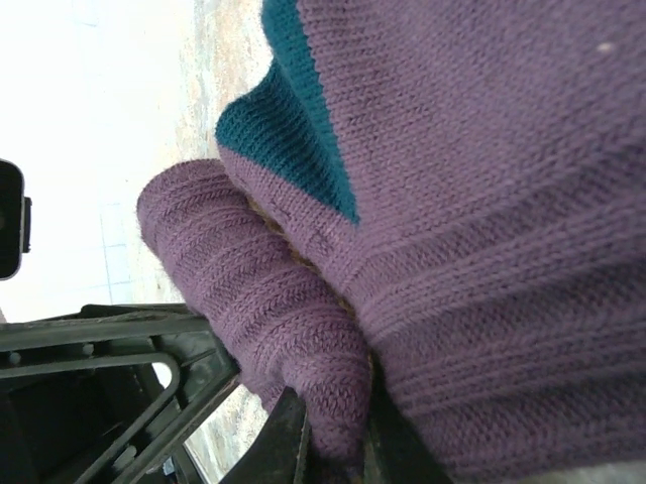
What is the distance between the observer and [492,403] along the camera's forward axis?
0.064 m

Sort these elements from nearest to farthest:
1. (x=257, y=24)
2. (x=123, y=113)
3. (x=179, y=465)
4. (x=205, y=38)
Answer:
(x=257, y=24), (x=205, y=38), (x=179, y=465), (x=123, y=113)

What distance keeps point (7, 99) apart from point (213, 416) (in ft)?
2.061

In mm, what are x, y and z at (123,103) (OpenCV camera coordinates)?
(-223, -153, 430)

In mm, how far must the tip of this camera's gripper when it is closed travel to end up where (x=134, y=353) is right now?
51

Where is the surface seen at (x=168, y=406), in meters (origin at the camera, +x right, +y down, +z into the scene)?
(-0.040, 0.042, 0.100)

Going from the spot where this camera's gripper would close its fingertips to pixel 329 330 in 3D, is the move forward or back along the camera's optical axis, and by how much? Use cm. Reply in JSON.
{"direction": "back", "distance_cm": 1.9}

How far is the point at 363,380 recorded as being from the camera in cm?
7.3

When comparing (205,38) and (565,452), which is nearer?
(565,452)

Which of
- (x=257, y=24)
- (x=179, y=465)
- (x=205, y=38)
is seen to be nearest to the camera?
(x=257, y=24)

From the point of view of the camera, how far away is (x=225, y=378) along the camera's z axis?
97 millimetres

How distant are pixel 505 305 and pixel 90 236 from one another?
70.8cm

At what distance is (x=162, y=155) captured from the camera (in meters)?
0.292

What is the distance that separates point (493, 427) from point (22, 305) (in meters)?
0.721

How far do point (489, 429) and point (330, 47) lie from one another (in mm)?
69

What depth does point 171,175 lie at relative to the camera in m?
0.095

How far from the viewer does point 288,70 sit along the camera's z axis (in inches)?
2.83

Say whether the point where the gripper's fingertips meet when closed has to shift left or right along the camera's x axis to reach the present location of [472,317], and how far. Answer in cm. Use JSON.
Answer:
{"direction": "right", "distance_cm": 2.1}

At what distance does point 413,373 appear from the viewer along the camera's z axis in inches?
2.80

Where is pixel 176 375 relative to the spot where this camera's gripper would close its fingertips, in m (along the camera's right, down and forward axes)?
(-0.040, -0.001, 0.003)

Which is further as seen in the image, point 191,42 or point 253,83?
point 191,42

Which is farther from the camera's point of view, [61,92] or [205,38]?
[61,92]

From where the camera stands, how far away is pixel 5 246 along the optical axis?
140 millimetres

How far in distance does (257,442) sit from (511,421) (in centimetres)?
4.1

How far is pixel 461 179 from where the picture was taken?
6.1 centimetres

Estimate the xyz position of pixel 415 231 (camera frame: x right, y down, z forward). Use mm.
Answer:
(15, -2, 67)

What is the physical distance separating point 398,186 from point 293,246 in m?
0.030
